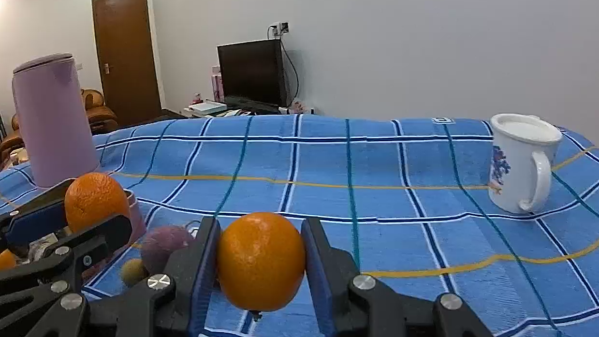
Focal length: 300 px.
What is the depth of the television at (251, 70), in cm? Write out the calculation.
Actual size ~ 44.7 cm
Edge pixels: (248, 42), (256, 102)
Apparent size = sqrt((256 - 248)**2 + (102 - 42)**2) = 61 px
Distance from the camera = focal length * actual size / apparent size = 300 * 44.7 / 61 = 219.8 cm
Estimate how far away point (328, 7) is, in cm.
155.3
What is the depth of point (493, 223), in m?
0.232
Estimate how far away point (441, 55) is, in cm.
110.3
